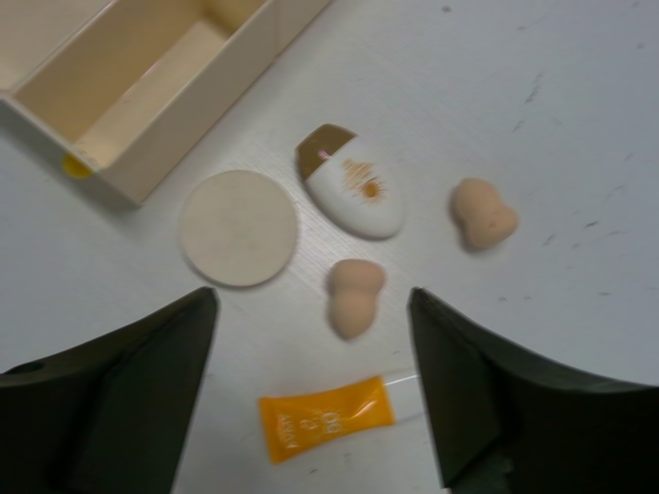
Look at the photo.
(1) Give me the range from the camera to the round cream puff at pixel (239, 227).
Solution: 29.9cm
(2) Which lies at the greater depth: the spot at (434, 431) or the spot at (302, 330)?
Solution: the spot at (302, 330)
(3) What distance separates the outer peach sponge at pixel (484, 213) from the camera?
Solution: 30.1cm
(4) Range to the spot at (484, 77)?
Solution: 36.0cm
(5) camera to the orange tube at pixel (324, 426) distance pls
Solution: 26.8cm
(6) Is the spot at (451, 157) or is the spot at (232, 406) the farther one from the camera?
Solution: the spot at (451, 157)
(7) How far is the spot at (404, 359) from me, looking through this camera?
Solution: 30.7cm
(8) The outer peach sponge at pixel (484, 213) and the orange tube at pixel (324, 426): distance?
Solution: 19.1cm
